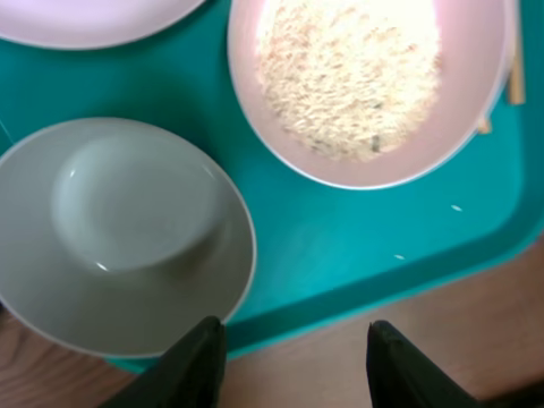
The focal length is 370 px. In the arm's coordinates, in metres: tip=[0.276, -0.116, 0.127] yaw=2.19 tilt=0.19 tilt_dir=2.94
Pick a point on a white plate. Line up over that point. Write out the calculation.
White plate: pixel (66, 24)
Spot straight below the gripper: (265, 193)
Offset right in the picture ≈ -0.089 m
Offset up in the picture ≈ 0.087 m
Picture right, in the arm's axes = (cos(yaw), sin(yaw)) = (cos(2.19), sin(2.19)) = (-0.580, 0.814)
Picture up, in the arm's axes = (-sin(yaw), cos(yaw)) = (-0.814, -0.580)
Move = offset right × picture right + offset up × picture up = -0.089 × (-0.580, 0.814) + 0.087 × (-0.814, -0.580) = (-0.019, -0.123) m
Target = tip + move = (0.276, -0.116) + (-0.019, -0.123) = (0.257, -0.239) m
Distance to move = √((-0.019)² + (-0.123)²) = 0.124 m
Lined up to begin with (within 0.02 m)? 0.124 ≥ 0.02, so no
